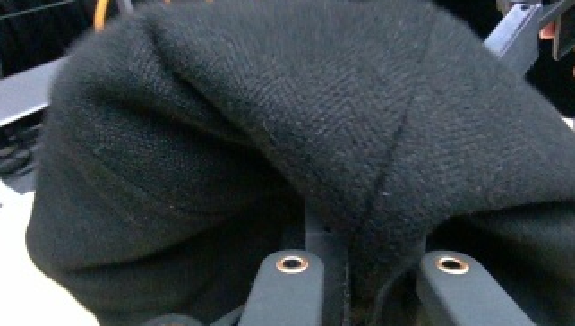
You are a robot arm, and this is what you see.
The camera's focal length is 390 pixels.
Give the depth of the spot at (394,122) relative to the camera. A rough figure will do. 74 millimetres or so.
Find the real distance, not the image one, between the cap seen at (328,124) and the spot at (507,169). A rough figure will do. They're about 36 millimetres apart.
Compute the depth of the spot at (337,25) in camera coordinates. A rough figure will do. Roughly 83 millimetres from the viewpoint.
